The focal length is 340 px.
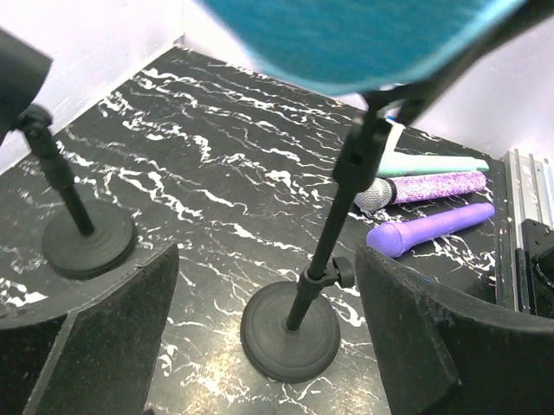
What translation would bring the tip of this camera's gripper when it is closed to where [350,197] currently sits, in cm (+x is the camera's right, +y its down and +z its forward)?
(4.4, -2.5, 3.2)

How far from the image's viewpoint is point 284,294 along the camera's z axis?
16.17 inches

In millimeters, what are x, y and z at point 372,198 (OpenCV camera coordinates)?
(148, -17, 493)

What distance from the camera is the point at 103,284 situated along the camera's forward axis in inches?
3.73

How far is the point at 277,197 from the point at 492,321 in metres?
0.46

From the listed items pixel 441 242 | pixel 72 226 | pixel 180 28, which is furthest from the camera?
pixel 180 28

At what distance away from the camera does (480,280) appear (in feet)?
1.57

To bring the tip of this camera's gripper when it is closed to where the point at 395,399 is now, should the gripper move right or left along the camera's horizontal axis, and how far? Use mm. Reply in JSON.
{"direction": "right", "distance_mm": 40}

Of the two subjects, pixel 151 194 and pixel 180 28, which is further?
pixel 180 28

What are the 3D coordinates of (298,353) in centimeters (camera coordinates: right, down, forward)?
(3.1, 15.8, 37.4)

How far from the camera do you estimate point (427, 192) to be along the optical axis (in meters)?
0.53

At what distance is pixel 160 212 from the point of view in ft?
1.56

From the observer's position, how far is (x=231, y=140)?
1.918 ft

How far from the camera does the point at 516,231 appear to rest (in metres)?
0.55

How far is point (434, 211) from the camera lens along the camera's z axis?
0.55 metres

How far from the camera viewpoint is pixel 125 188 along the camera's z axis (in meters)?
0.49

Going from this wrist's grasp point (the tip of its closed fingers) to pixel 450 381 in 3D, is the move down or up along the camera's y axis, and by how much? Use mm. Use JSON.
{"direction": "down", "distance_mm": 19}

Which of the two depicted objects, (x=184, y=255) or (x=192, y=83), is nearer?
(x=184, y=255)

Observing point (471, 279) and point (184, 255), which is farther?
point (471, 279)

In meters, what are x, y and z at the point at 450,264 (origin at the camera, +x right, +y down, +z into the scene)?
(0.261, 0.078, 0.488)

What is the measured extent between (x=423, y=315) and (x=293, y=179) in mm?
469

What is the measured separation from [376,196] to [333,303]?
0.17m

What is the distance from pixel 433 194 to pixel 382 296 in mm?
479

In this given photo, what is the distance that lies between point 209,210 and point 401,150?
0.38 metres

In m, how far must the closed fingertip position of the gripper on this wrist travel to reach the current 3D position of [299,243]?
0.33

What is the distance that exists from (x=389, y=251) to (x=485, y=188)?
0.932ft

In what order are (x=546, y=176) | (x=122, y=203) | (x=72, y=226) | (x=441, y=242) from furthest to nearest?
(x=546, y=176) → (x=441, y=242) → (x=122, y=203) → (x=72, y=226)
